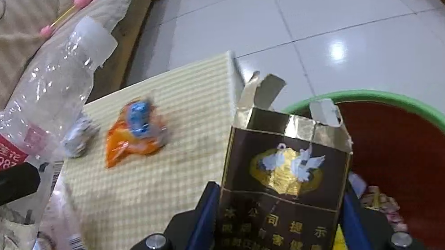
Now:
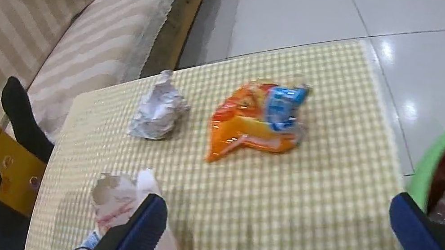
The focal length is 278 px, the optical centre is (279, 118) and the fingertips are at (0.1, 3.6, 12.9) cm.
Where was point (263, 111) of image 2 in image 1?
[128, 123]
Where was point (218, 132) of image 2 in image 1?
[110, 144]
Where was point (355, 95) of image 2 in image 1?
[215, 98]
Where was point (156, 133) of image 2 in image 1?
[74, 151]
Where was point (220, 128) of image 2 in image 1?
[110, 140]
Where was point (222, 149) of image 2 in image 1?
[113, 157]
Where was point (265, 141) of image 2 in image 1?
[135, 146]
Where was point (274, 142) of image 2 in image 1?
[141, 146]
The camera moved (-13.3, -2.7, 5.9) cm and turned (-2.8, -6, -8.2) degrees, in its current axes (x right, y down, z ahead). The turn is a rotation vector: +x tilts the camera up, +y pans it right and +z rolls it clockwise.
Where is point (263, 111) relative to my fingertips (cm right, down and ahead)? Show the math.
Match in image 1: (128, 123)
Lens distortion: too large to triangulate
Estimated depth ≈ 26.0 cm
Right of the camera = (x - centre x) * depth / focal length = (263 - 279) * 26.0 / 278 = -1.5 cm
Down from the camera = (y - centre y) * depth / focal length = (111 - 118) * 26.0 / 278 = -0.7 cm
Offset = (right, down, depth) - fingertips = (-1.5, -0.7, 26.0) - (0.1, 3.6, 12.9) = (-1.6, -4.3, 13.1) cm
Between the fingers? no
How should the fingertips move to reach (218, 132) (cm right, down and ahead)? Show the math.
Match in image 1: (110, 144)
Lens distortion: too large to triangulate
Estimated depth ≈ 29.1 cm
Right of the camera = (x - centre x) * depth / focal length = (218 - 279) * 29.1 / 278 = -6.4 cm
Down from the camera = (y - centre y) * depth / focal length = (132 - 118) * 29.1 / 278 = 1.5 cm
Offset = (right, down, depth) - fingertips = (-6.4, 1.5, 29.1) - (0.1, 3.6, 12.9) = (-6.5, -2.1, 16.2) cm
Between the fingers? no
